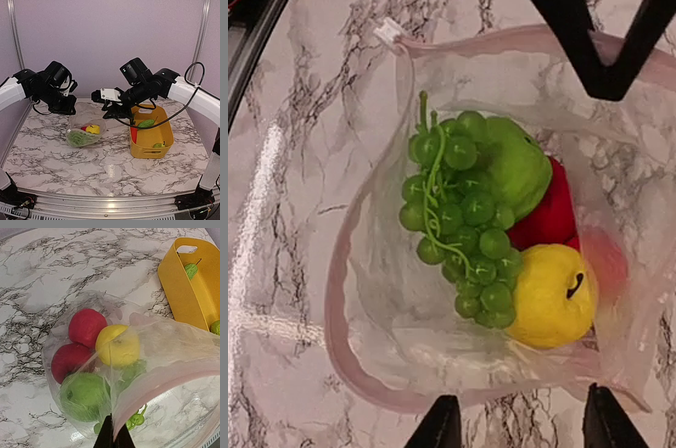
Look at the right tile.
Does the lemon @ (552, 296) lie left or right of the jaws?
right

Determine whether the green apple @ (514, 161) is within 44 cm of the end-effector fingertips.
yes

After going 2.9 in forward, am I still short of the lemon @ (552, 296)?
yes

